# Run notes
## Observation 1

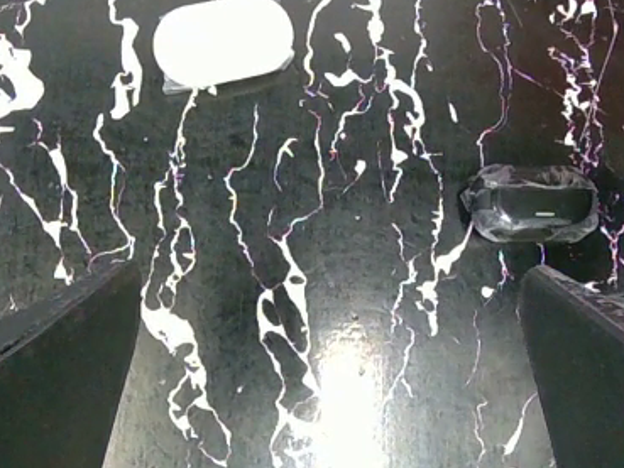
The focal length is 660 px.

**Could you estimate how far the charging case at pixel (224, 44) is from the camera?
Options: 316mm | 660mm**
316mm

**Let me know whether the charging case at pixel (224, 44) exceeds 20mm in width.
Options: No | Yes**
Yes

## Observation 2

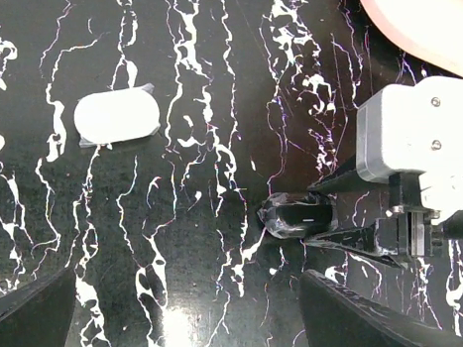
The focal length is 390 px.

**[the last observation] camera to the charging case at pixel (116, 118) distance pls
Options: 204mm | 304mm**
304mm

